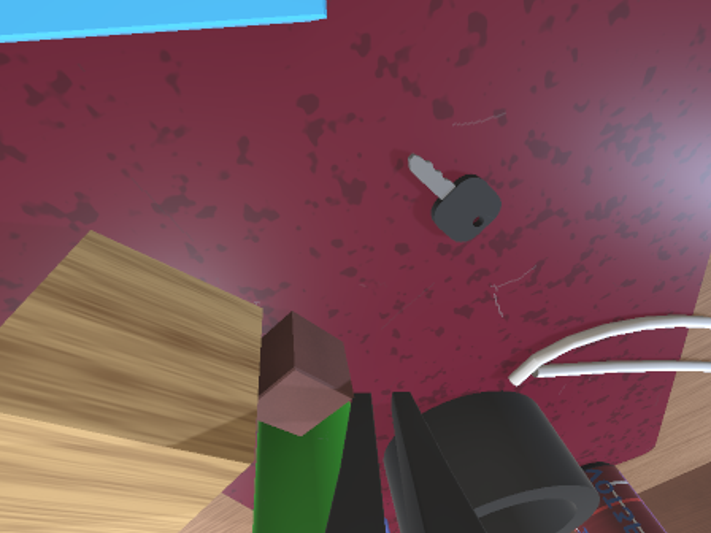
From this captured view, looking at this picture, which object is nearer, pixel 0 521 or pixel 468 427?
pixel 0 521

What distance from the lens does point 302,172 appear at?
102mm

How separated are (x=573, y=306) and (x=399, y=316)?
84 millimetres

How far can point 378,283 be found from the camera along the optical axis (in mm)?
130

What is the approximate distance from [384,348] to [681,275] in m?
0.142

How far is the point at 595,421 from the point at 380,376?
0.170 meters

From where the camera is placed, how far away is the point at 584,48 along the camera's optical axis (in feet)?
0.318

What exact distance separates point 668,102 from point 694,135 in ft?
0.066

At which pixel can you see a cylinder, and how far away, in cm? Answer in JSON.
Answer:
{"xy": [294, 492], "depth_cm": 12.0}

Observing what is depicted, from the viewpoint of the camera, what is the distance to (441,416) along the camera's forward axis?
0.179 m

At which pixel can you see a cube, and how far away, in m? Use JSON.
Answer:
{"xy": [300, 375], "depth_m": 0.110}

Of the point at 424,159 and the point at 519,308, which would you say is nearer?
the point at 424,159

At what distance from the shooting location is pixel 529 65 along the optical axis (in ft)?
0.318

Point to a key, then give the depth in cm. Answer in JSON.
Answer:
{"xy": [457, 200], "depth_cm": 11.3}

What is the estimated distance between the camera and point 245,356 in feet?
0.341

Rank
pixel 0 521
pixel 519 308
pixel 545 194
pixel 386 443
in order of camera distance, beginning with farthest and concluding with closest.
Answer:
pixel 386 443 → pixel 519 308 → pixel 545 194 → pixel 0 521

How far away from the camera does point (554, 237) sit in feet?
0.438

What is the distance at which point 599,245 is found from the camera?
14.0cm

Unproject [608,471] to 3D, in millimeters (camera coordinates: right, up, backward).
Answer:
(189, -154, -259)

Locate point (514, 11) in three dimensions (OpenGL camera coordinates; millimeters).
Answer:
(41, 65, -89)
